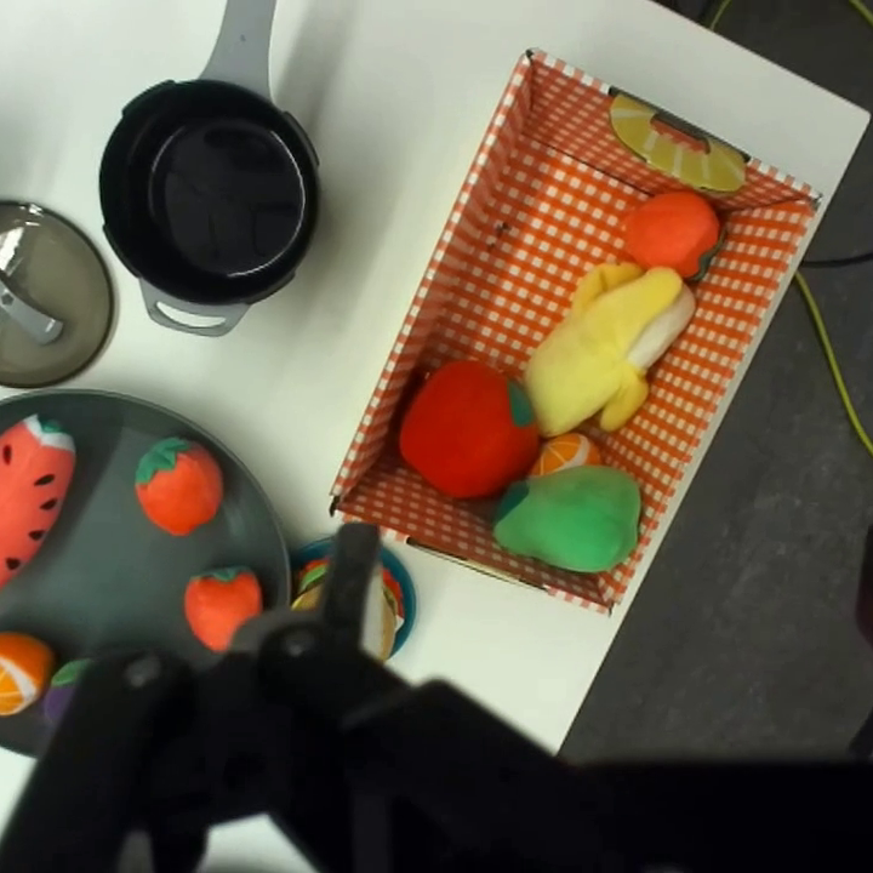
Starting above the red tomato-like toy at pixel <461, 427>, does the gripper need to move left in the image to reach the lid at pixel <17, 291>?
yes
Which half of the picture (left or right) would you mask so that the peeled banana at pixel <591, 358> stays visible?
left
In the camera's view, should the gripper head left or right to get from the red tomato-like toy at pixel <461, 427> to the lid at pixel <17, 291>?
left
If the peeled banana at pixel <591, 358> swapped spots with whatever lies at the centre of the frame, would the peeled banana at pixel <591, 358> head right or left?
left
